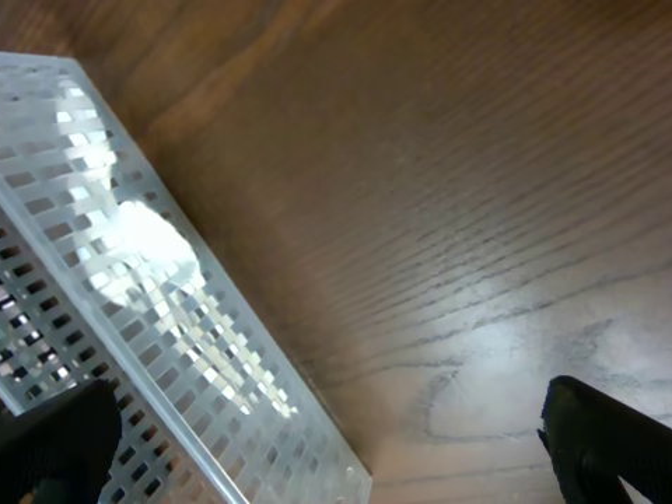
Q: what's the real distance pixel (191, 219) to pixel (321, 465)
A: 16.2 cm.
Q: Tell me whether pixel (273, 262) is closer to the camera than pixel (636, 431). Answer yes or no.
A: No.
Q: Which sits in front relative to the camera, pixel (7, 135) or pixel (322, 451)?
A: Pixel (7, 135).
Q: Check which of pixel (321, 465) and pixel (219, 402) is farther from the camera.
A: Pixel (321, 465).
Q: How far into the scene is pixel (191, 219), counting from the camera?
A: 26.5 cm.
